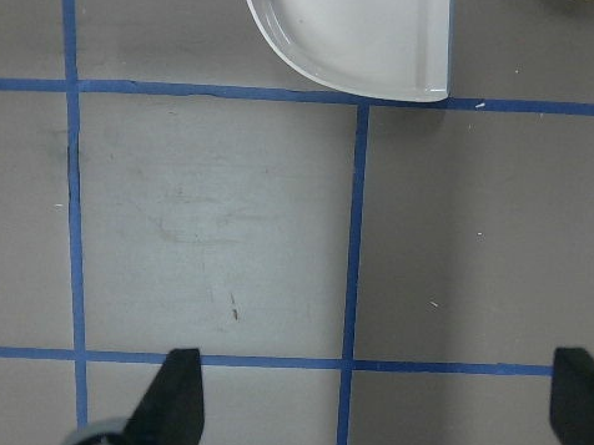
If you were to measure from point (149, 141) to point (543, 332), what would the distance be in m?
0.383

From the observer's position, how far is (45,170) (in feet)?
1.641

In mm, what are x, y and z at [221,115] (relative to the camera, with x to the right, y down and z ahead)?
(-62, -89, 485)

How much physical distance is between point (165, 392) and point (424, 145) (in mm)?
399

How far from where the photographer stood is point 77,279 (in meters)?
0.520

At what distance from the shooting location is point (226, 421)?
544 mm

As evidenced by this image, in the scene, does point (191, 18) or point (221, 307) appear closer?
point (191, 18)

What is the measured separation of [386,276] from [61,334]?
0.291m

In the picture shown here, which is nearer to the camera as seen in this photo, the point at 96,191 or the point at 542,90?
the point at 542,90

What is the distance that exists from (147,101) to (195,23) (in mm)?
74

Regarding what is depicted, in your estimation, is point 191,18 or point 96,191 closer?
point 191,18

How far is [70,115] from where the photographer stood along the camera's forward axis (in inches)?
19.29

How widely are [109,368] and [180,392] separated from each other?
44.6cm

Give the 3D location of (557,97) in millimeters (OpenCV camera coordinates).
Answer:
(216, -104, 471)

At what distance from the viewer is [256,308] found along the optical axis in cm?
51.9

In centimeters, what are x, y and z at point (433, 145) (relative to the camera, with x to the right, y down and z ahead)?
(11.5, -6.5, 48.3)

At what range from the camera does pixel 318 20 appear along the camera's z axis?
46.3 cm

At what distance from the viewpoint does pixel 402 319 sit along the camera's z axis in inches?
20.34

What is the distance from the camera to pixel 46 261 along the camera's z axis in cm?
51.7

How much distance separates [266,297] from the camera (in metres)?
0.517

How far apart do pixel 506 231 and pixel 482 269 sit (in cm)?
4.0
